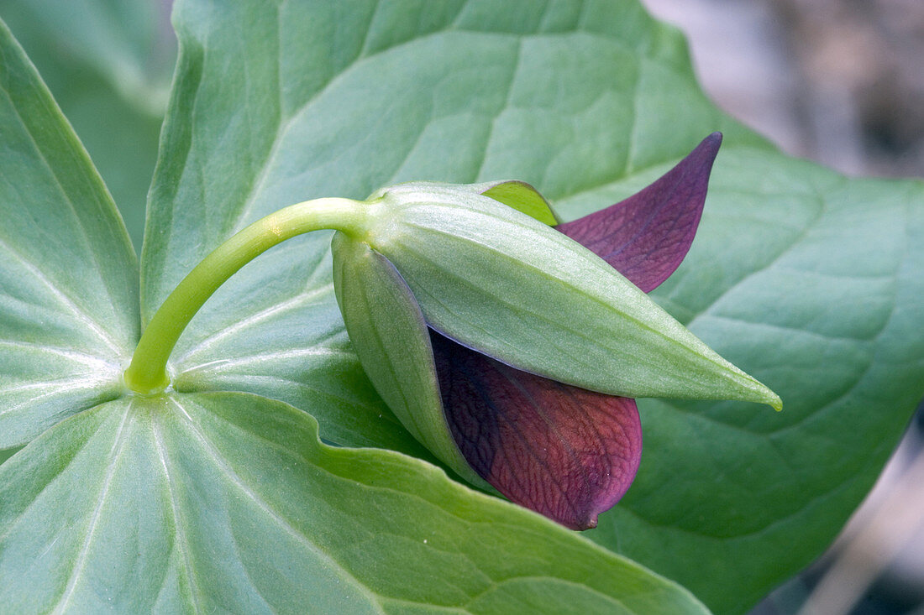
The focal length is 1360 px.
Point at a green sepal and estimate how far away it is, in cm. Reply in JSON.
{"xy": [543, 300], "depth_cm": 10.3}
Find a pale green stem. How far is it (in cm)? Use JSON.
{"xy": [222, 271], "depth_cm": 10.6}
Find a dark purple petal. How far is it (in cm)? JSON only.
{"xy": [538, 435], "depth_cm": 10.6}
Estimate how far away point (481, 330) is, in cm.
10.4
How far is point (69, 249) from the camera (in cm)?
12.5
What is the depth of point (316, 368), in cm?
12.0
